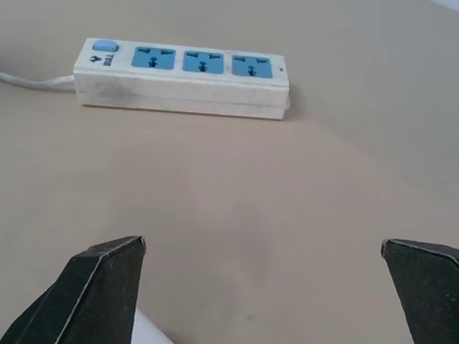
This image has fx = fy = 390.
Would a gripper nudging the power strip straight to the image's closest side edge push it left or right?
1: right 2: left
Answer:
2: left
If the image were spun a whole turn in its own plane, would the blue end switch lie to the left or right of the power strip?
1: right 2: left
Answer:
1: right
